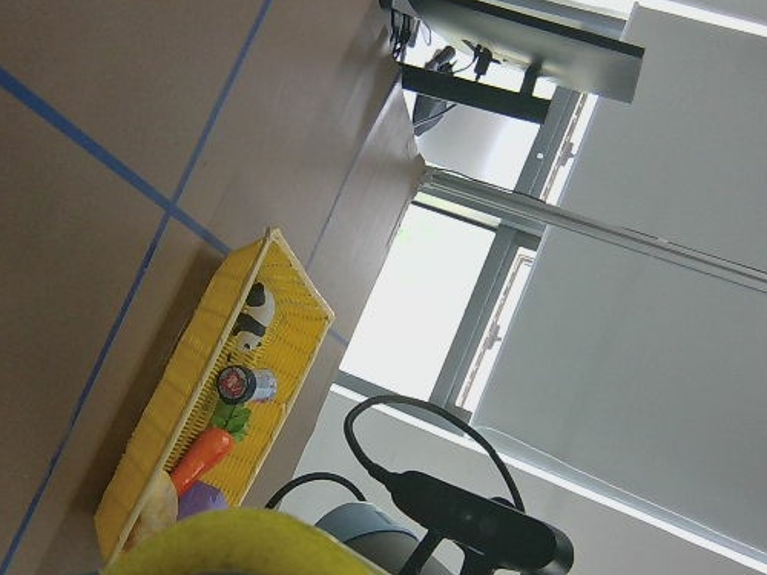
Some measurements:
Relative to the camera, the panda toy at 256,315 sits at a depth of 86 cm.
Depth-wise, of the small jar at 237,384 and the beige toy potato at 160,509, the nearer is the beige toy potato.
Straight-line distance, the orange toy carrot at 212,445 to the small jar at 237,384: 8 cm.
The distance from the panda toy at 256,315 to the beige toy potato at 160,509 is 25 cm.
